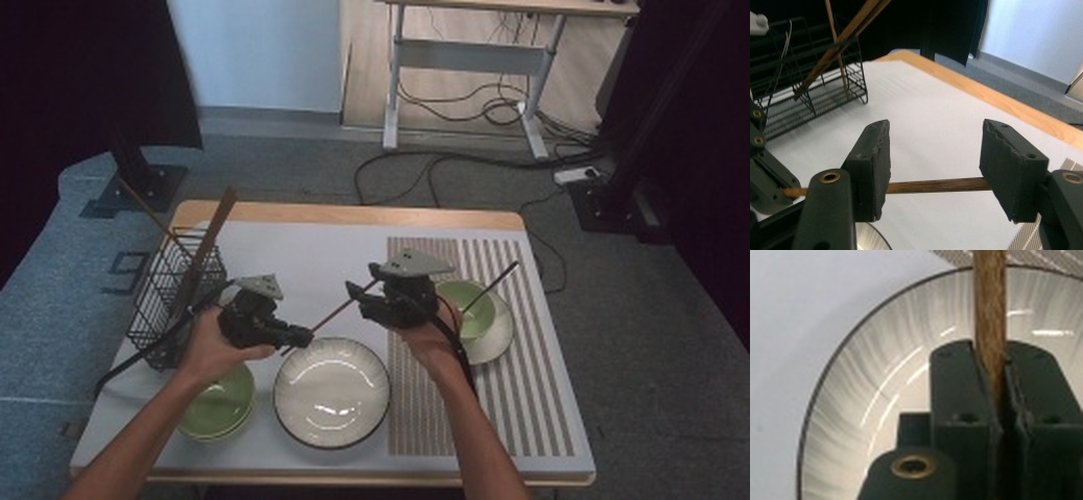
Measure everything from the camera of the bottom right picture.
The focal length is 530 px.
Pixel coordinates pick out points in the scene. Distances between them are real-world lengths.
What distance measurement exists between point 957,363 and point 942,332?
0.115 meters

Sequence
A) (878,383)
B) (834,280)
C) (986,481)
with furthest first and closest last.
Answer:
(834,280), (878,383), (986,481)

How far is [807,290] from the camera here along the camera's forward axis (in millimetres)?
244

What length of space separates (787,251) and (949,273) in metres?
0.084

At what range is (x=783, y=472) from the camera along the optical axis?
20.5 centimetres

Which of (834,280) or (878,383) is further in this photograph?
(834,280)

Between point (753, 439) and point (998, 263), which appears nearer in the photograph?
point (998, 263)

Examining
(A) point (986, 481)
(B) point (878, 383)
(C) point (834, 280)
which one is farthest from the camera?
(C) point (834, 280)

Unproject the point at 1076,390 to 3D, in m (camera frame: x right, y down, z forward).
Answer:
(0.073, 0.007, 0.235)

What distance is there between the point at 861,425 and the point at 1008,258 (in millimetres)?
132

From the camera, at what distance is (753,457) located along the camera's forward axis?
0.675 ft

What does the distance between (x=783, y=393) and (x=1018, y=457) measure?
0.151 meters

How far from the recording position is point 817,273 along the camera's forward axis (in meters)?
0.249

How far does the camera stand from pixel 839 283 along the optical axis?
9.83 inches

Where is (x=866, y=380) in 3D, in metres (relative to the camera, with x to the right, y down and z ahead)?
(-0.018, 0.002, 0.200)

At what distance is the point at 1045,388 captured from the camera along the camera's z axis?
0.095m

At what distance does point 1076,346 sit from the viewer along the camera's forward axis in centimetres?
23.7

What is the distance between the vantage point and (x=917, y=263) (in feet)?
0.868

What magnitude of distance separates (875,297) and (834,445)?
8.9 centimetres

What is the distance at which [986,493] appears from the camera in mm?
85

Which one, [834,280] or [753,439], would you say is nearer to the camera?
[753,439]

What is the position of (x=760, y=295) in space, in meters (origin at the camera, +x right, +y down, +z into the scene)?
(-0.067, -0.035, 0.238)

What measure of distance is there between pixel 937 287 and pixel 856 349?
0.142 ft
